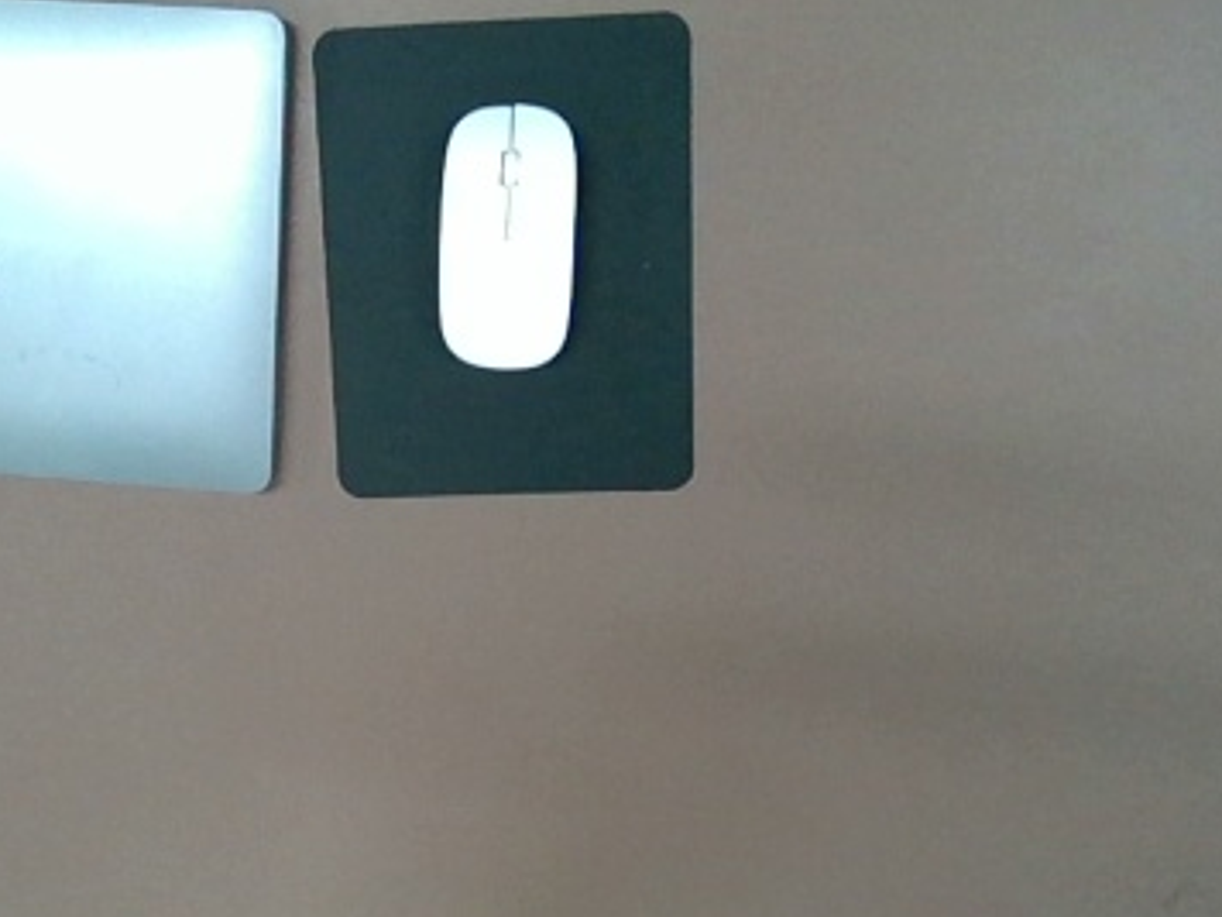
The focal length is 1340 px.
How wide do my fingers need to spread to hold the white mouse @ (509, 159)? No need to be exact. approximately 57 mm
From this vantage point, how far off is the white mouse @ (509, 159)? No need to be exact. approximately 572 mm
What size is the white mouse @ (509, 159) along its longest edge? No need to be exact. approximately 114 mm
